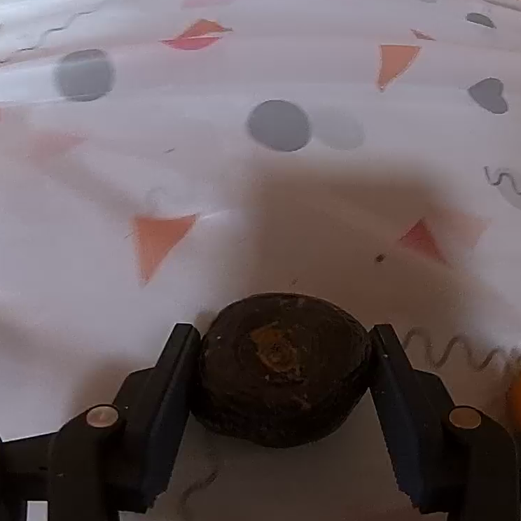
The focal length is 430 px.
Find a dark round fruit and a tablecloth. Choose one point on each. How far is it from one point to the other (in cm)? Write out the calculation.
Dark round fruit: pixel (283, 387), depth ≈ 9.5 cm
Tablecloth: pixel (286, 167), depth ≈ 18.1 cm
Gap in the image plane ≈ 6.1 cm
Depth gap = 18.1 - 9.5 = 8.6 cm
Straight-line distance = sqrt(gap in the image plane^2 + depth gap^2) = sqrt(6.1^2 + 8.6^2) = 10.5 cm
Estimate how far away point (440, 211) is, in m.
0.179
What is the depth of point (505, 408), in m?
0.122
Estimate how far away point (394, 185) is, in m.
0.184
